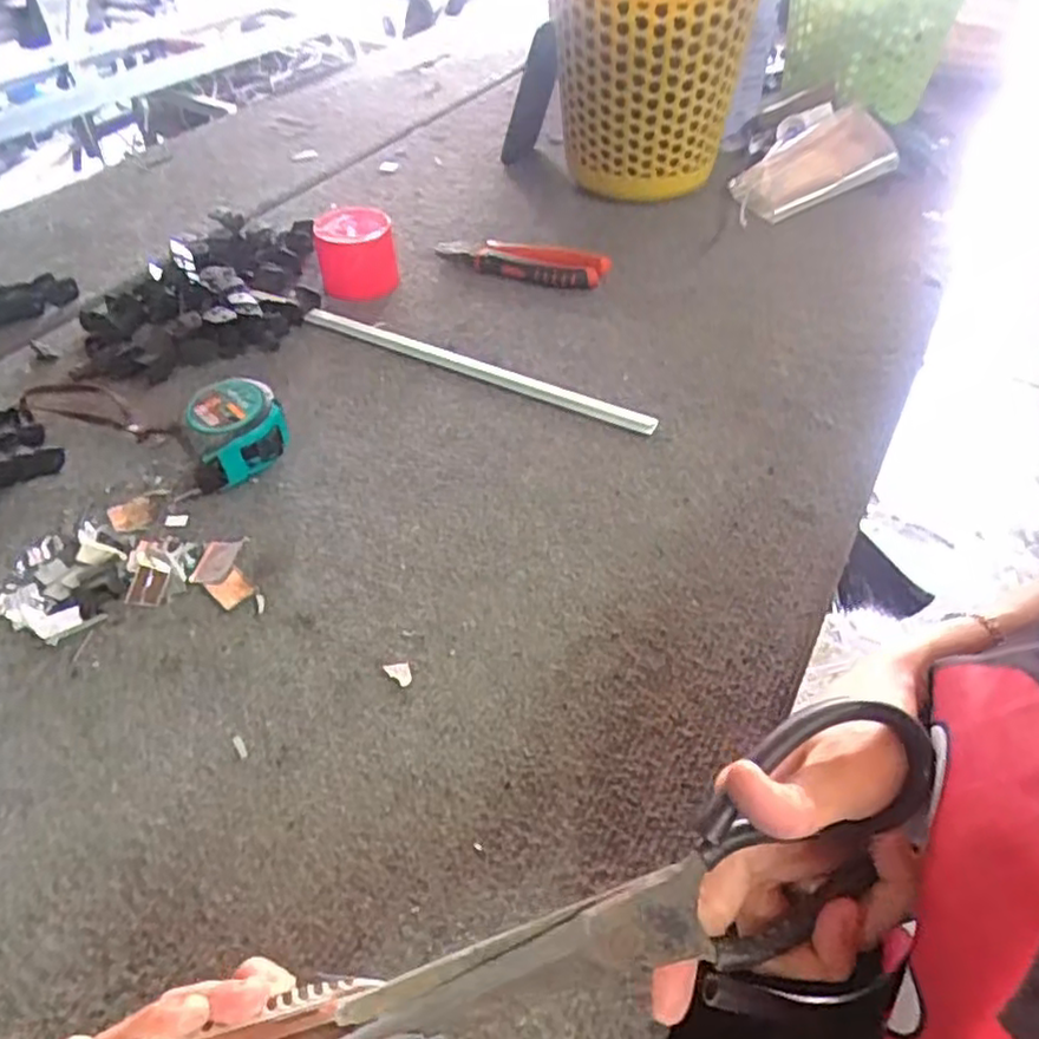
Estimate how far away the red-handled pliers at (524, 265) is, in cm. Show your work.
Opposite edges: (435, 252), (607, 274)
Physical span across the line of sight ≈ 15.3 cm
Span in the image = √((607 - 435)² + (274 - 252)²) = 173 px
Focal length ≈ 770 px
Distance from the camera = focal length × physical span / span in the image = 770 × 15.3 / 173 = 68.1 cm
